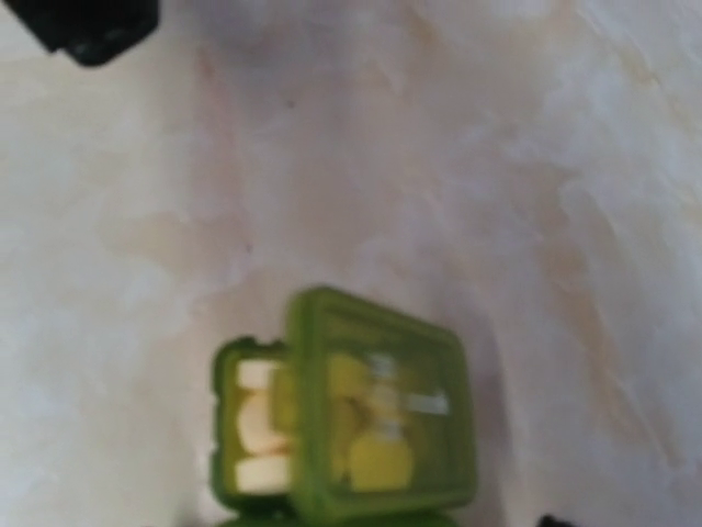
**Question:** distance pixel <21, 512> and pixel <362, 417>
(Unit: centimetres) Reply in plain English.
**Answer:** Somewhere around 8 centimeters.

**Question:** Is it pixel <486, 152> or pixel <339, 384> that's farther from the camera? Reply in plain English.
**Answer:** Pixel <486, 152> is further.

**Question:** the camera and pixel <620, 43> less than 40 centimeters apart?
**Answer:** yes

**Question:** Distance of pixel <21, 512> from the lens? (Unit: centimetres) Reply in plain English.
**Answer:** Pixel <21, 512> sits about 9 centimeters away.

**Question:** Where along the depth axis is pixel <374, 479>, counting from the camera? (Unit: centimetres) Reply in plain English.
**Answer:** Pixel <374, 479> sits about 7 centimeters away.

**Question:** Depth of pixel <362, 417> from the viewer? (Unit: centimetres) Reply in plain English.
**Answer:** 7 centimeters or so.

**Question:** In three-dimensional space, how far apart are pixel <486, 152> and pixel <339, 384>? (Unit: centimetres) Reply in plain English.
**Answer:** Straight line: 9 centimeters.

